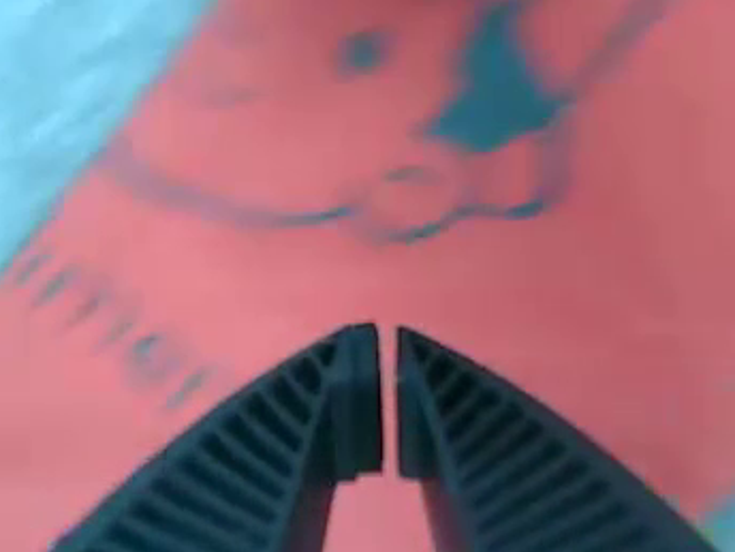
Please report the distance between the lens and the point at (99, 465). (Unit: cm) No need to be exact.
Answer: Roughly 22 cm.
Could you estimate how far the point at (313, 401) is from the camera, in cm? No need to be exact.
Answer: Roughly 11 cm.
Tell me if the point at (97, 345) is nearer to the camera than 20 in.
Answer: Yes.
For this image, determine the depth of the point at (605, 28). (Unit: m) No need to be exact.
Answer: Roughly 0.19 m.
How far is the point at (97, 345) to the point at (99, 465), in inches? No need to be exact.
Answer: Roughly 1 in.
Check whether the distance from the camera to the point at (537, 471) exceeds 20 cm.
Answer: No.
